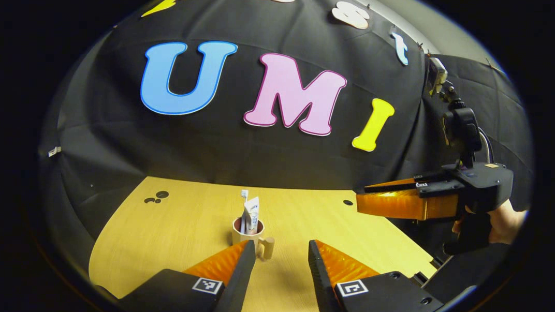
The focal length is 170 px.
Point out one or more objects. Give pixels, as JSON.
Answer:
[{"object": "cup", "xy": [241, 237]}]

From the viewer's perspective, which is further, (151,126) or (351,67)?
(351,67)

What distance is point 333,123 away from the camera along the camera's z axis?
656 millimetres

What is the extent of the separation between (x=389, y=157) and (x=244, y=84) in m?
0.84

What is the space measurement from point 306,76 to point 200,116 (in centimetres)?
40.8

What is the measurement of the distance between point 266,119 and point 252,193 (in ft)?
1.19

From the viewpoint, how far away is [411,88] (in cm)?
63.3

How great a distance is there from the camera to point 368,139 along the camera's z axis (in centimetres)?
72.2

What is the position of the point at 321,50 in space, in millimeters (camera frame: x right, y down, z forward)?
(162, -472, 509)

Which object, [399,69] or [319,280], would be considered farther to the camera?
[399,69]

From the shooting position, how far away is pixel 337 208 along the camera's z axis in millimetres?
693

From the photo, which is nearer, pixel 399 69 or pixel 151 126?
pixel 151 126

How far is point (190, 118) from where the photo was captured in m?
0.51

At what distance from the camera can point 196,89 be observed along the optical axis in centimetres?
46.3

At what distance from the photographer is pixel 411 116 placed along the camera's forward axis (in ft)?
2.33

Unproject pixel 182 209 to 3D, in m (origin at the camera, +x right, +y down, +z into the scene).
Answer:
(-0.336, 0.202, 0.484)

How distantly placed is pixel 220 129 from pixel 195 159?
18.1cm

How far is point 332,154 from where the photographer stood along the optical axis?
0.73 meters
